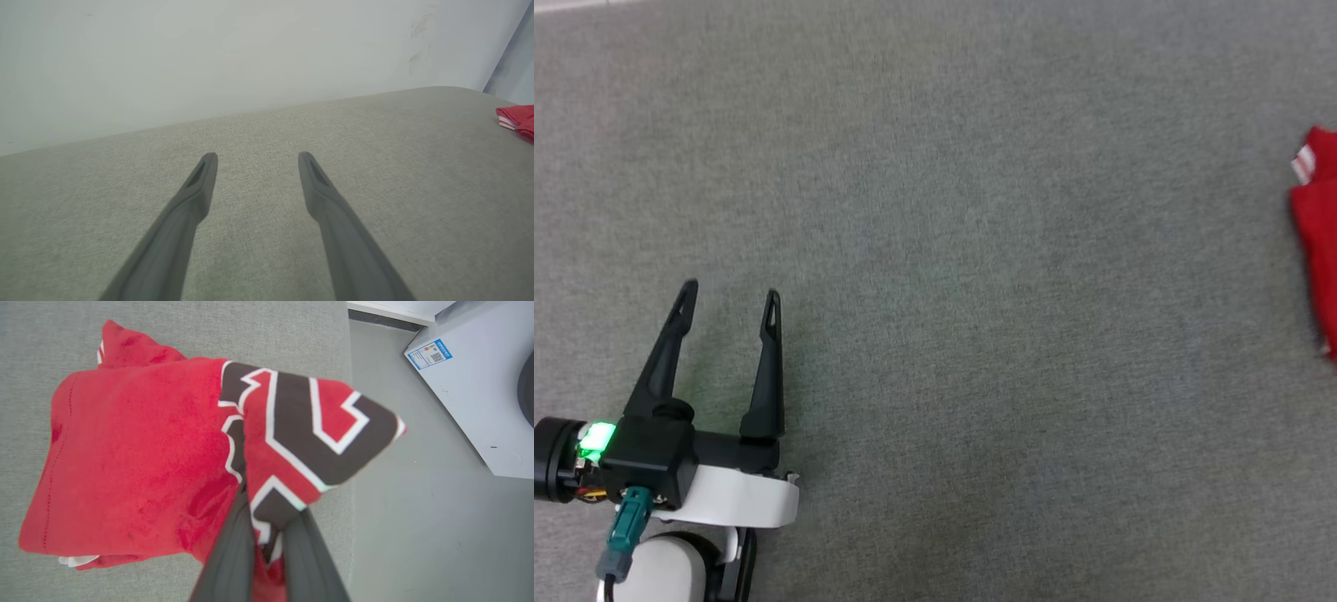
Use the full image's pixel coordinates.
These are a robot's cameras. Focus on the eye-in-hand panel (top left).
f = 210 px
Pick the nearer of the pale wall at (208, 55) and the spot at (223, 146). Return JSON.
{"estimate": "spot at (223, 146)"}
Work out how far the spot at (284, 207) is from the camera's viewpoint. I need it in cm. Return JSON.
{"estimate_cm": 17.9}
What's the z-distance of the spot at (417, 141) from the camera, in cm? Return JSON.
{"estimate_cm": 25.6}
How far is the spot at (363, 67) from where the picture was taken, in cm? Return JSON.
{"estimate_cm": 60.6}
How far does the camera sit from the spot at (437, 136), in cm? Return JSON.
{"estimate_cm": 26.6}
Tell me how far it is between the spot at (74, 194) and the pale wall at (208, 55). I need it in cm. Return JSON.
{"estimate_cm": 38.0}
